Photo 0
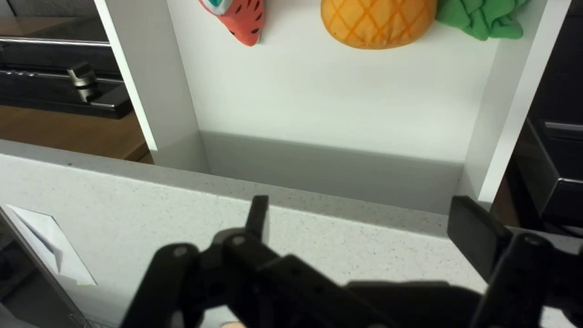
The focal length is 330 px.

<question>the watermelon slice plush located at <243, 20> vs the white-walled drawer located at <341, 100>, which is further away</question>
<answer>The white-walled drawer is the more distant one.</answer>
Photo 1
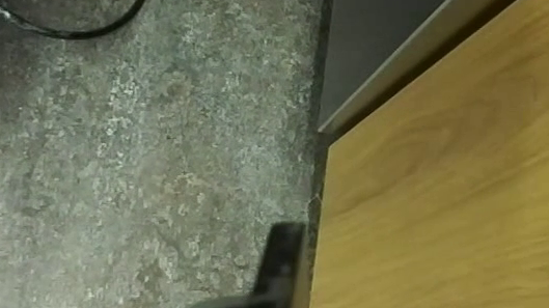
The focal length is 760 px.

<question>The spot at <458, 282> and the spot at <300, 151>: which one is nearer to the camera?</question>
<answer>The spot at <458, 282>, by the look of it.</answer>
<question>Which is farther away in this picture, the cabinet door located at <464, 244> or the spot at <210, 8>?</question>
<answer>The spot at <210, 8> is further away.</answer>
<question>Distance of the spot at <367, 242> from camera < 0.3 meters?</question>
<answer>No</answer>
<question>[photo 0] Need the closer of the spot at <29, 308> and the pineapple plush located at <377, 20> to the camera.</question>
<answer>Should be the pineapple plush located at <377, 20>.</answer>
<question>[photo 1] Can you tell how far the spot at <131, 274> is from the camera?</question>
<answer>Roughly 0.86 meters from the viewpoint.</answer>
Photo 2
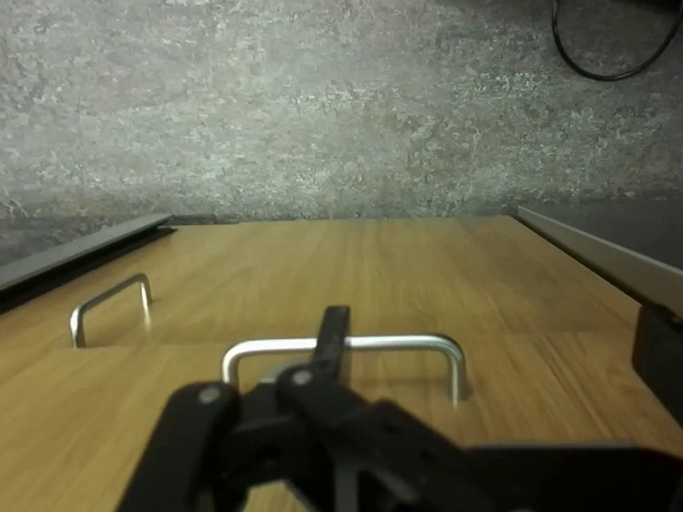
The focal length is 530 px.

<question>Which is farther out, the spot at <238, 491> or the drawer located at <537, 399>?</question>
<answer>It would be the drawer located at <537, 399>.</answer>
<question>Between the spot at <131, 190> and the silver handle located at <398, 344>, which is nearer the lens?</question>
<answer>The silver handle located at <398, 344> is nearer the lens.</answer>
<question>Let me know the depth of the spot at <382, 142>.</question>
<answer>Estimated at 0.96 meters.</answer>
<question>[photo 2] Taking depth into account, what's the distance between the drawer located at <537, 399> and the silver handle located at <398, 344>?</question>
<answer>Roughly 0.07 meters in a straight line.</answer>
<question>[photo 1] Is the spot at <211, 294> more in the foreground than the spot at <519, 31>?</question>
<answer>No</answer>
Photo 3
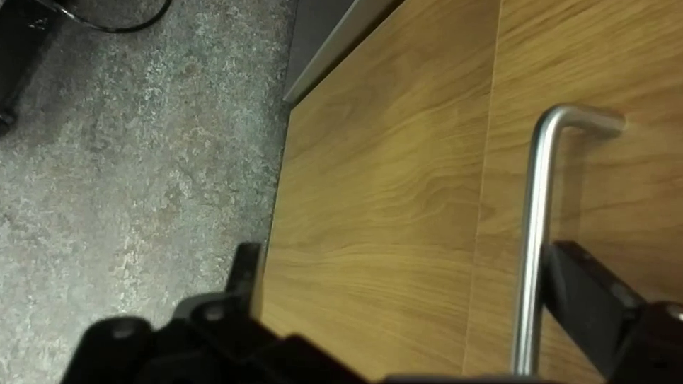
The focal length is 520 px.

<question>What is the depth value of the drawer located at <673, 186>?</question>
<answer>0.17 meters or so.</answer>
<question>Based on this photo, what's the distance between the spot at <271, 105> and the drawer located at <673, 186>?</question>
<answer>It's about 0.81 meters.</answer>
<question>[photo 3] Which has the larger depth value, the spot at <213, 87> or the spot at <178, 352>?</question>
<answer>The spot at <213, 87> is more distant.</answer>
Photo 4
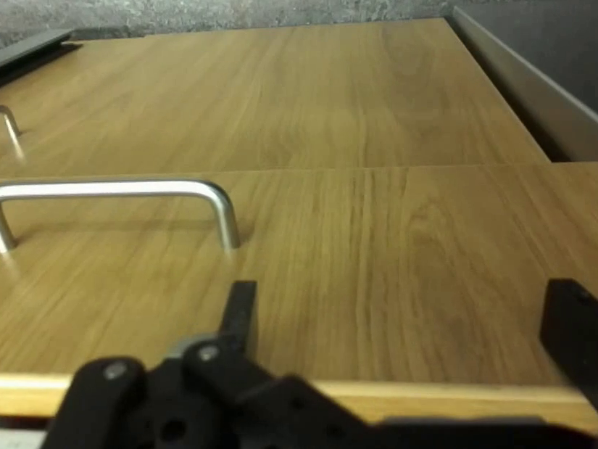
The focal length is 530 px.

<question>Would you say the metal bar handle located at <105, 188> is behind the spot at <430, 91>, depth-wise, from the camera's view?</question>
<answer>No</answer>
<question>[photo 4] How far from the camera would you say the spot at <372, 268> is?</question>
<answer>Approximately 0.21 meters.</answer>
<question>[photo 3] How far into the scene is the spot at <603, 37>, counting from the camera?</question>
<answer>Close to 0.21 meters.</answer>
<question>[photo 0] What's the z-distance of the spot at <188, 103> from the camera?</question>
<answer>Maybe 0.47 meters.</answer>
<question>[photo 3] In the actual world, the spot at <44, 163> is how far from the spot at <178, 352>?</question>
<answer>About 0.81 meters apart.</answer>
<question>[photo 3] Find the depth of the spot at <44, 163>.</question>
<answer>Its depth is about 0.79 meters.</answer>
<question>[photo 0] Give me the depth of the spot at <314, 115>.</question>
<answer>Around 0.42 meters.</answer>
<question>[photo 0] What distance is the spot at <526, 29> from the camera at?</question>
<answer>The spot at <526, 29> sits about 0.25 meters away.</answer>
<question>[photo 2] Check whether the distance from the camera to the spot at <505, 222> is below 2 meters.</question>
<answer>Yes</answer>
